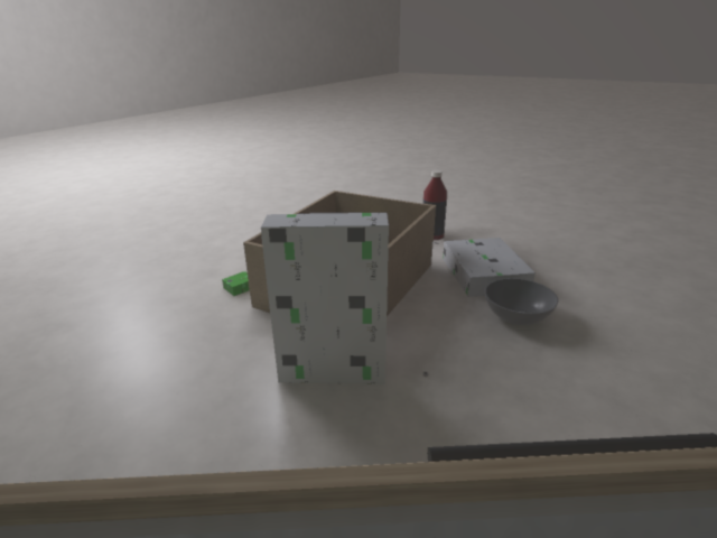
I'd like the distance from the camera to the bottle at (438, 198).
A) 199.4cm B) 95.4cm C) 137.9cm
=> C
Say which is nearer to the lens: the box at (327, 296) or the bowl at (520, 300).
A) the bowl B) the box
=> B
Estimate depth: the point at (484, 279).
A) 525.5cm B) 243.9cm C) 113.2cm
=> C
distance camera the point at (351, 203)
A) 132.7cm B) 189.7cm C) 64.9cm D) 92.8cm
=> A
